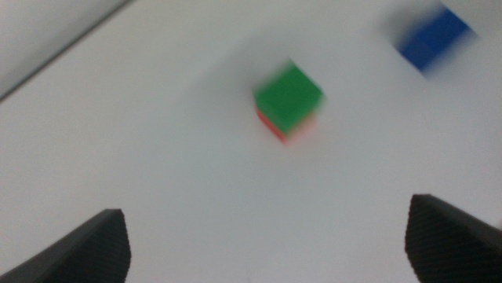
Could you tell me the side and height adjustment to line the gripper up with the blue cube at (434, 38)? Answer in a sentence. You point straight at the blue cube at (434, 38) after moving 198 millimetres right and 30 millimetres up.
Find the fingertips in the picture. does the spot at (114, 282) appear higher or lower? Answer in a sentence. In the picture, the spot at (114, 282) appears lower than the fingertips.
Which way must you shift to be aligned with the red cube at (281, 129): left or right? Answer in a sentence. Relative to the end effector, the red cube at (281, 129) falls on the right.
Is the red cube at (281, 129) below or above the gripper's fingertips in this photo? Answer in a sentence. In the photo, the red cube at (281, 129) is above the gripper's fingertips.
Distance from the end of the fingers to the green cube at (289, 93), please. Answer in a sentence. The Euclidean distance from the gripper fingertips to the green cube at (289, 93) is 235 millimetres.
